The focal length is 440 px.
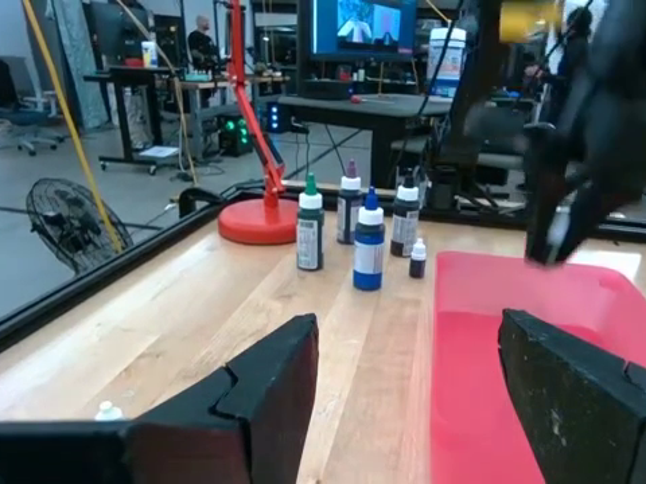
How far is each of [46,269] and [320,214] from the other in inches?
81.98

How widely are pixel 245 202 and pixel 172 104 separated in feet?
11.17

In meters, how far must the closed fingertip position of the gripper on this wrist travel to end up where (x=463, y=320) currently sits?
0.38

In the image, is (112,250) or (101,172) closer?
(112,250)

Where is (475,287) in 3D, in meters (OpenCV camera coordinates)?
(0.166, 0.049, 0.459)

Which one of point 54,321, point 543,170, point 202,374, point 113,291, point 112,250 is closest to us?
point 543,170

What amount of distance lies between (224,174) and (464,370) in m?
3.29

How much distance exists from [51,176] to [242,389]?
4.00 metres

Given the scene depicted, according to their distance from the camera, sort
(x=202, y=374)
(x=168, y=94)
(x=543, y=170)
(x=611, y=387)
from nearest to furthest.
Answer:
(x=611, y=387) → (x=543, y=170) → (x=202, y=374) → (x=168, y=94)

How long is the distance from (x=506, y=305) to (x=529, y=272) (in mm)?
47

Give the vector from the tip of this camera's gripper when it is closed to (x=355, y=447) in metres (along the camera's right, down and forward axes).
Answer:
(0.003, 0.125, 0.197)

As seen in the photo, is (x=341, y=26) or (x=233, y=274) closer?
(x=233, y=274)

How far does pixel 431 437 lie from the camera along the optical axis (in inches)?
12.24

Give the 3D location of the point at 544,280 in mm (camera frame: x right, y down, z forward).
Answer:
(232, 40, 434)

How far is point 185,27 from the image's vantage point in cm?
363.9

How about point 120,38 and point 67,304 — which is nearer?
point 67,304

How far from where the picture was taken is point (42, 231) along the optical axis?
1855 mm

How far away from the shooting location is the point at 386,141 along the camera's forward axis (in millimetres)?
1104

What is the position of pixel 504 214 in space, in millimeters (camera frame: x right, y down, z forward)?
(315, -48, 731)

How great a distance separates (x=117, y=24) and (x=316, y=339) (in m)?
3.99

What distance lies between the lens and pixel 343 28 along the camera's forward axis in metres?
1.20

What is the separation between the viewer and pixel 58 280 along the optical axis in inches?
81.37

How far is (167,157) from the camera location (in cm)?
361.0

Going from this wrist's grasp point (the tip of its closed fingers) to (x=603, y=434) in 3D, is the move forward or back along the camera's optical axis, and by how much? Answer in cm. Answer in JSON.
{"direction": "back", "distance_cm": 4.5}

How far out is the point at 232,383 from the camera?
6.9 centimetres

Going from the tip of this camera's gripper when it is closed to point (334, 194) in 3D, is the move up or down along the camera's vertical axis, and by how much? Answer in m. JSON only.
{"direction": "up", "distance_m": 0.110}

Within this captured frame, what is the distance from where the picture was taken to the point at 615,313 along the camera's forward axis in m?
0.41
